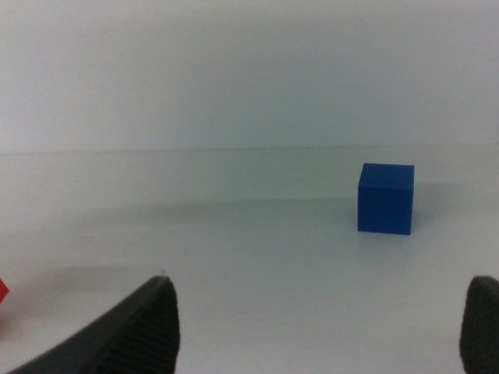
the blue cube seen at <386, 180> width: 5 centimetres
